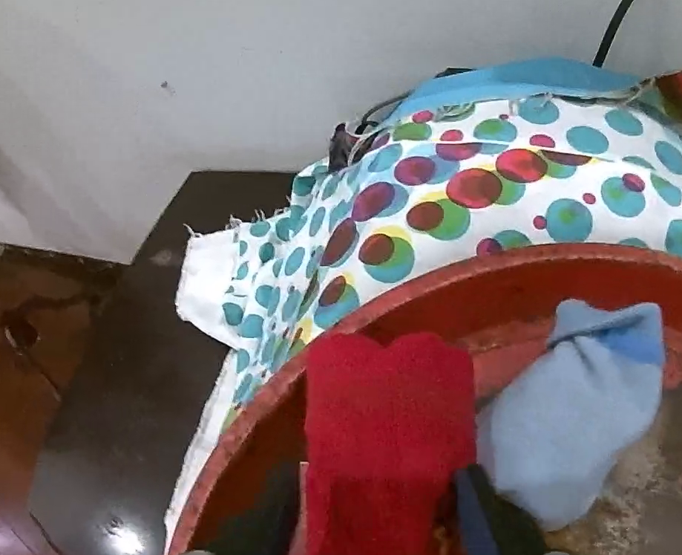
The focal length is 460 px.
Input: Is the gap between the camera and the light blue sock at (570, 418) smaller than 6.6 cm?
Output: No
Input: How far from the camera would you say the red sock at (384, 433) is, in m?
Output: 0.117 m.
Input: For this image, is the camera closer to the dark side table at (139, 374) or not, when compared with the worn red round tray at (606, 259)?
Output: No
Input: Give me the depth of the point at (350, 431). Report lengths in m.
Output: I'd estimate 0.117 m.
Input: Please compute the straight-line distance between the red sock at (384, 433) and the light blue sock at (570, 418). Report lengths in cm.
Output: ~6.0 cm
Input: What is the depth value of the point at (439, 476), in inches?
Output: I'd estimate 4.4 in.
